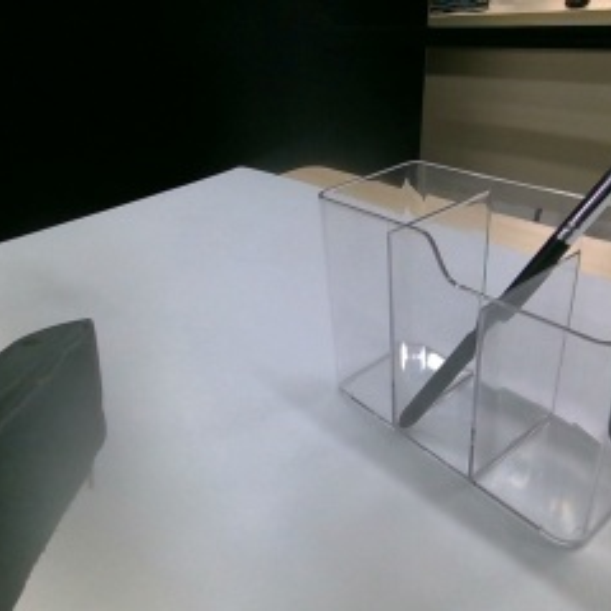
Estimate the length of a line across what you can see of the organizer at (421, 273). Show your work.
True span ≈ 11.3 cm
Opposite edges: (440, 461), (529, 188)
Span in the image = √((529 − 440)² + (461 − 188)²) = 287 px
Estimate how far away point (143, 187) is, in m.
1.182
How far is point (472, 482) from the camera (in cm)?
21.5
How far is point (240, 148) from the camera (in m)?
1.332
